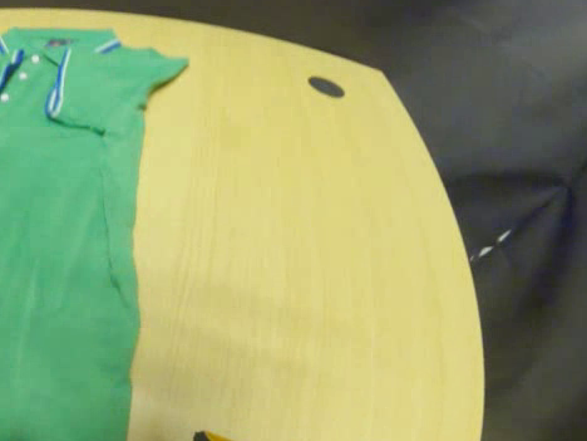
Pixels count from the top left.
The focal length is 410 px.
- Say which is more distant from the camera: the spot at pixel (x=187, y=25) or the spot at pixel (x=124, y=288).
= spot at pixel (x=187, y=25)
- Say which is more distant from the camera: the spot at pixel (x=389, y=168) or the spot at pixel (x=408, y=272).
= spot at pixel (x=389, y=168)
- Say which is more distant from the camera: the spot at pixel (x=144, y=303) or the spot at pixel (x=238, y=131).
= spot at pixel (x=238, y=131)
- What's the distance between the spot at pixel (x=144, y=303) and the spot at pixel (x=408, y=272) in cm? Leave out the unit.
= 24.5
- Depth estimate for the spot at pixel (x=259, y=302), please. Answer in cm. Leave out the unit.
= 28.4
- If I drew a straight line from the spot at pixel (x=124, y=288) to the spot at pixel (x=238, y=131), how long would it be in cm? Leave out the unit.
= 23.7
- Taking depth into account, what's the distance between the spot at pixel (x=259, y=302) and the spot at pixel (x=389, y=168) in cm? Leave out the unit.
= 27.4
